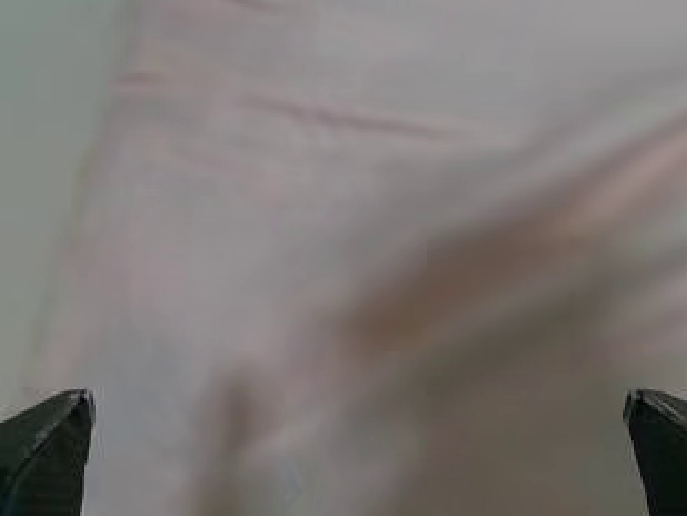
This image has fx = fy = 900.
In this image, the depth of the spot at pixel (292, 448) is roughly 8.5 inches.
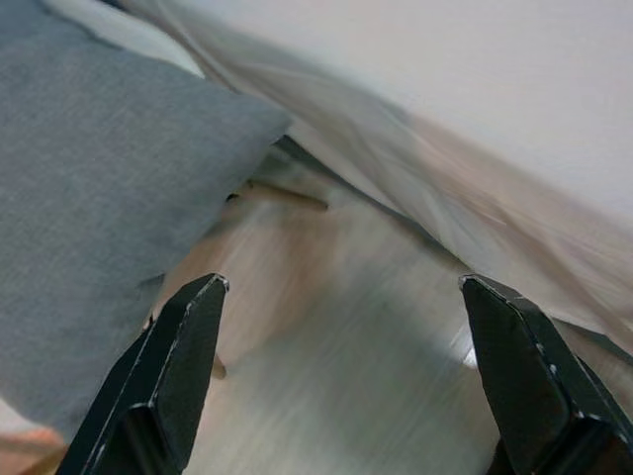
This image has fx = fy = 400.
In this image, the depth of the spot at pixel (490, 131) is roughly 9.2 inches.
